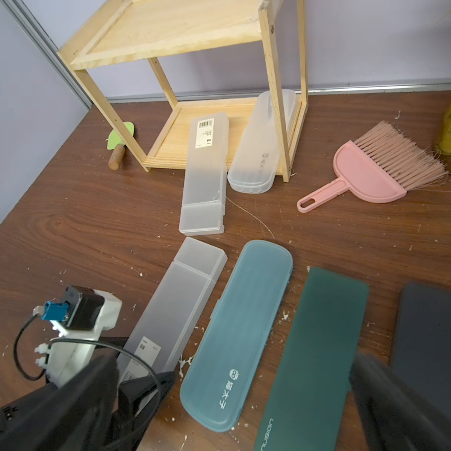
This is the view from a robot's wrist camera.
1. Estimate the teal case at column 218, row 378's real width, not how big it looks in the image. Use meters. Return JSON.
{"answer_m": 0.076}
2. Tell me the distance between the camera and the green case at column 306, row 401. Use meters. Return JSON.
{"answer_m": 0.260}
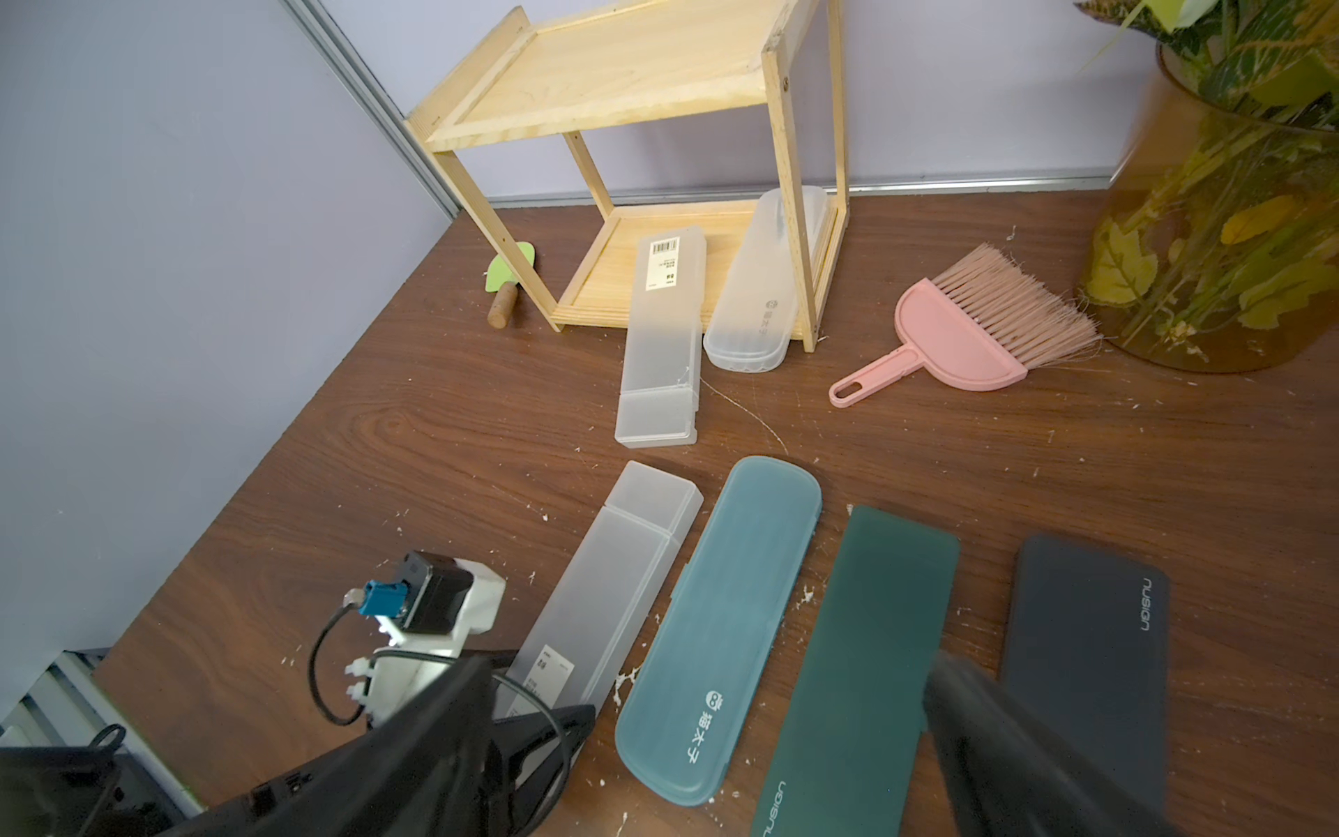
3. Tell me the distance between the camera and the black case at column 1085, row 640. Use meters. Return JSON.
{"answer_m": 0.257}
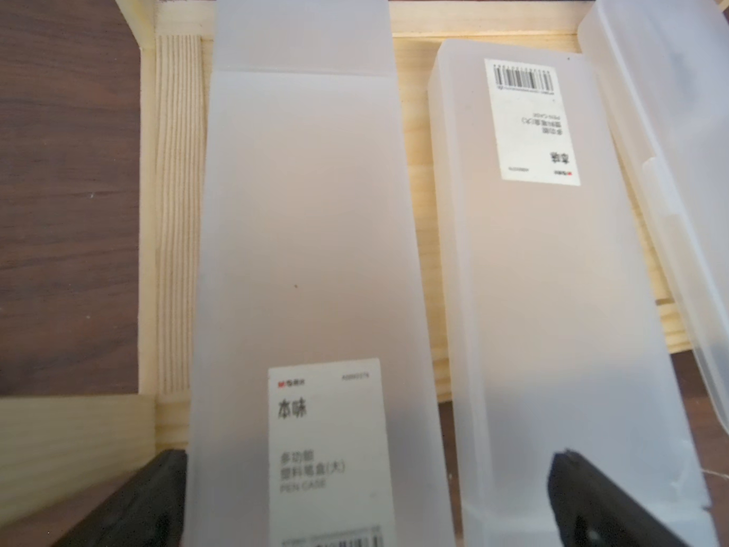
4. Tell me the distance between the camera and the white label at column 529, row 113. Use meters. Return JSON.
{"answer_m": 0.149}
